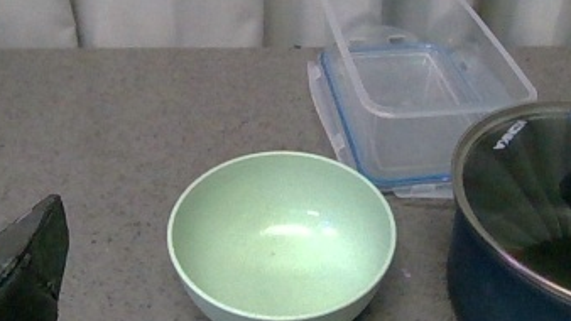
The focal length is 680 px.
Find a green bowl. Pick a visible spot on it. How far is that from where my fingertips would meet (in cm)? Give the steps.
Where the fingertips would meet: at (328, 212), depth: about 10.0 cm
Green bowl: at (281, 237), depth: about 44.8 cm
Forward = object depth - fingertip depth = 44.8 - 10.0 = 34.8 cm
Right of the fingertips: about -0.4 cm
Down from the fingertips: about 9.5 cm
Total distance = sqrt(forward^2 + right^2 + down^2) = sqrt(34.8^2 + (-0.4)^2 + 9.5^2) = 36.1 cm
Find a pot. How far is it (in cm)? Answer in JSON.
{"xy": [539, 289], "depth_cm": 31.9}
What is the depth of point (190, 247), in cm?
40.3
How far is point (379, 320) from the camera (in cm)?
40.6
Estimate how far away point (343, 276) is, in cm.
42.1
